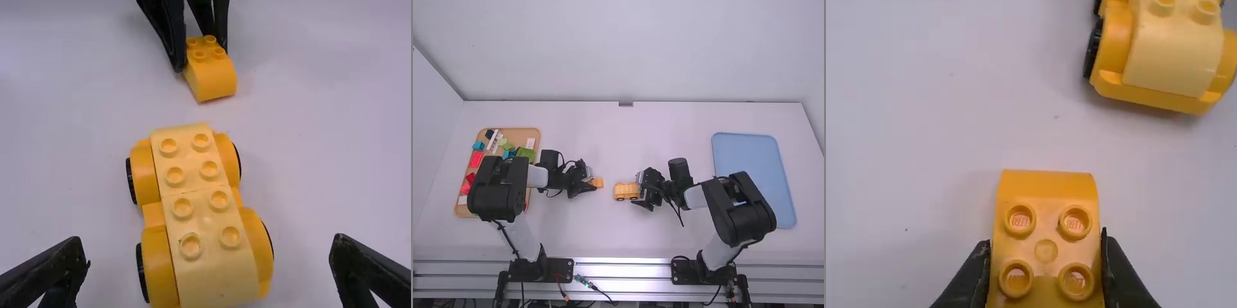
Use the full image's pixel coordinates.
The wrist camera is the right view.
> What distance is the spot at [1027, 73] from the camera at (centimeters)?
14.5
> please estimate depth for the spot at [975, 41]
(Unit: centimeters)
15.3
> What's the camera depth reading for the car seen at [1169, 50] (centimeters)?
11.0
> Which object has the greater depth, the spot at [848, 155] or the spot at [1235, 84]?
spot at [1235, 84]
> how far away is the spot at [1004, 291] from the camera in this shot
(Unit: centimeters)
6.4
